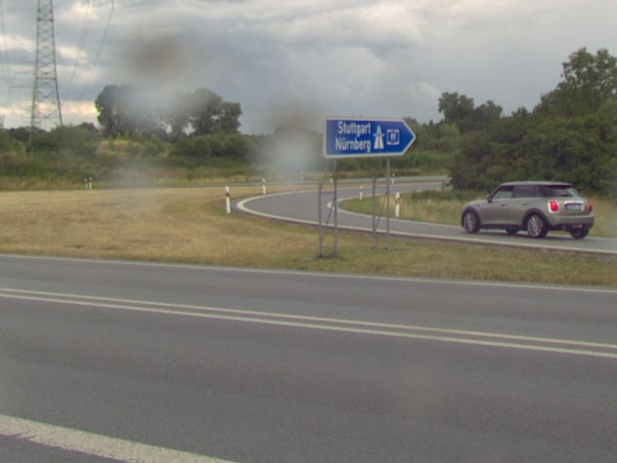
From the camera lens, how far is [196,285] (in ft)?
39.0

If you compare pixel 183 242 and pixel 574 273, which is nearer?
pixel 574 273

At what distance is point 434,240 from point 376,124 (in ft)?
14.1

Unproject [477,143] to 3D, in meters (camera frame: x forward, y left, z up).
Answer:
(72.29, -14.66, 7.33)

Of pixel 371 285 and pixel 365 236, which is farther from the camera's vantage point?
pixel 365 236

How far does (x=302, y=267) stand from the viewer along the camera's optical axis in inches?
554

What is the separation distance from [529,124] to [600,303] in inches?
2502

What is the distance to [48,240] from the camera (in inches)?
911

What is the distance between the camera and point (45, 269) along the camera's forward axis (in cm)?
1458

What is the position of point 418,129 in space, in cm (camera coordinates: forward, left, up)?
(1722, -225, 203)

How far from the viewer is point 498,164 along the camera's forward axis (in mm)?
69304

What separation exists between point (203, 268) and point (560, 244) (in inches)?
348

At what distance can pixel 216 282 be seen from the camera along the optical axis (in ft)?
40.5

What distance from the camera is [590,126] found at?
67.9 m

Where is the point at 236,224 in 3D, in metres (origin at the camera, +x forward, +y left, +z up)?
(28.63, 2.37, 0.25)

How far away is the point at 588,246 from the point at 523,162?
4941 cm

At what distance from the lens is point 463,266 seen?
1455 cm

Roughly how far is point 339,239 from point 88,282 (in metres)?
10.3

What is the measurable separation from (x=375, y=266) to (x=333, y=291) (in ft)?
11.8

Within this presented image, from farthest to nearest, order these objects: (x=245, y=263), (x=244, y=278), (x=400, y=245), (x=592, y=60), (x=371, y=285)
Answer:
(x=592, y=60) > (x=400, y=245) > (x=245, y=263) > (x=244, y=278) > (x=371, y=285)

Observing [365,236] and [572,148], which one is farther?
[572,148]

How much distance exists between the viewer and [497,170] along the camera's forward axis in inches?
2651

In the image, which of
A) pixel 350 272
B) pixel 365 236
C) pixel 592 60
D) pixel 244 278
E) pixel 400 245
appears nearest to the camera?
pixel 244 278
